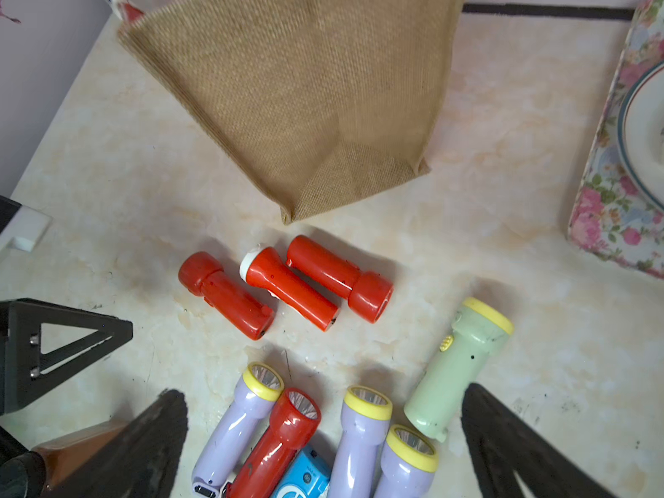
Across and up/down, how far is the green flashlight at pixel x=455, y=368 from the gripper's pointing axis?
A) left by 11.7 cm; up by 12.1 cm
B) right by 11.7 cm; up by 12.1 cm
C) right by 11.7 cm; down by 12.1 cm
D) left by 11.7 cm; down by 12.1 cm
C) right by 11.7 cm; down by 12.1 cm
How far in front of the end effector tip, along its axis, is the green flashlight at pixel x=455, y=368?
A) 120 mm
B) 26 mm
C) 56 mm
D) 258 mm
A) 120 mm
